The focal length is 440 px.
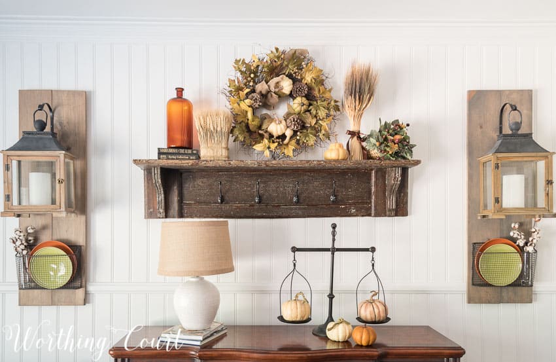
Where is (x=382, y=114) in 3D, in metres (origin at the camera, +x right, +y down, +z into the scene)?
(0.60, -0.38, 2.49)

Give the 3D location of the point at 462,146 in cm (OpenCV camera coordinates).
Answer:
(106, -20, 250)

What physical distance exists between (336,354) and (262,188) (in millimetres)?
950

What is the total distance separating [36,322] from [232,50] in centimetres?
188

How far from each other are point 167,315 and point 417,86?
193cm

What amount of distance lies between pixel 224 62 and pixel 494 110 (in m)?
1.56

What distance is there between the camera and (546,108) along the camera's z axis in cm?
249

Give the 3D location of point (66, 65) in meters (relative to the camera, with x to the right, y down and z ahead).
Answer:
(-1.20, -0.65, 2.47)

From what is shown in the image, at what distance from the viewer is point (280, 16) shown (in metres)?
2.41

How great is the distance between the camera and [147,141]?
2.47 metres

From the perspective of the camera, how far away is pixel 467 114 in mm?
2480

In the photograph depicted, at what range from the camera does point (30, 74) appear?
246 centimetres

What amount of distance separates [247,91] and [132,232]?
1.02m

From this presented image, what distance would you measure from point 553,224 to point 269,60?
1.85 m

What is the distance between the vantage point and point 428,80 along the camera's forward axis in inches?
98.4

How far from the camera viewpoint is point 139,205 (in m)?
2.46

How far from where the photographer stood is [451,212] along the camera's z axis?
2.49 m

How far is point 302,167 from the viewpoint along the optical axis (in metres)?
2.33
